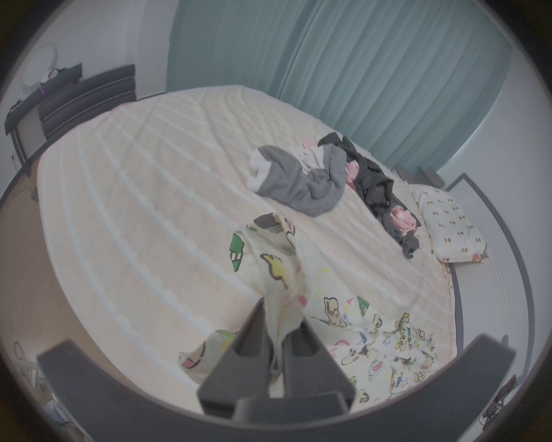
Operator: depth from camera for pixel (214, 168)
Report lengths in inches. Leave out the unit.
Robot: 12.8
Operator: How far away does pixel (316, 121) sit from the point where this was shot? Report lengths in inches. Leave out the unit.
Robot: 35.5
Operator: I'm wondering how far pixel (225, 203) is from pixel (316, 121). Report lengths in inches. Leave out the unit.
Robot: 38.6
Operator: Range to pixel (225, 203)? Report lengths in inches. Leave out the unit.
Robot: 11.2
